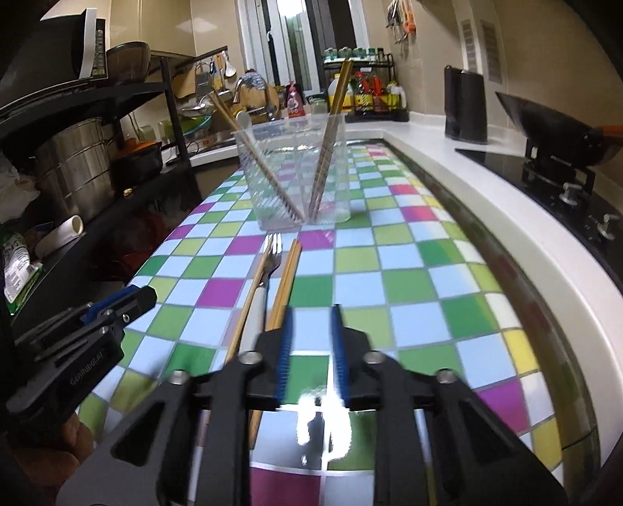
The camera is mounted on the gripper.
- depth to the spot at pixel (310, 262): 27.5 cm.
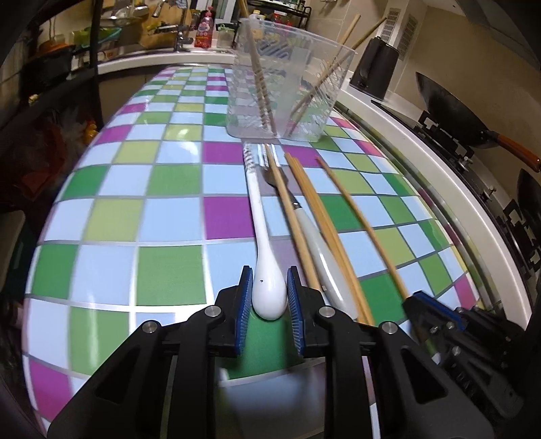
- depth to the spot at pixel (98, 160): 16.1 cm.
